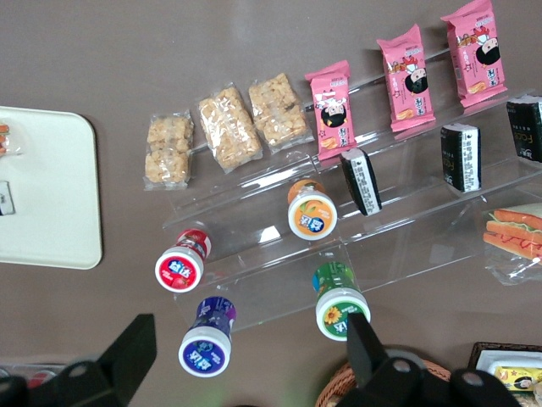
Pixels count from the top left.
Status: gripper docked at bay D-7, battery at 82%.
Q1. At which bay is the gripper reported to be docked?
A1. Bay D-7

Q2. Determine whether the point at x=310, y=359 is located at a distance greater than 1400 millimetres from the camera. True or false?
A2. False

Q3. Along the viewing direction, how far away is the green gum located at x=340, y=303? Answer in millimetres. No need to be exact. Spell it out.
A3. Three hundred twenty-eight millimetres

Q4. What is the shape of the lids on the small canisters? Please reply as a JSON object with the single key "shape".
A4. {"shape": "round"}

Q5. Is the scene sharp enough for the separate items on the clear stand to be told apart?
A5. Yes, it is reasonably sharp.

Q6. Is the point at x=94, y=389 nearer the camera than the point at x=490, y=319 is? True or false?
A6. True

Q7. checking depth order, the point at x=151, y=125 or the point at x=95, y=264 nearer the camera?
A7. The point at x=151, y=125

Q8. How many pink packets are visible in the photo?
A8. Three pink packets

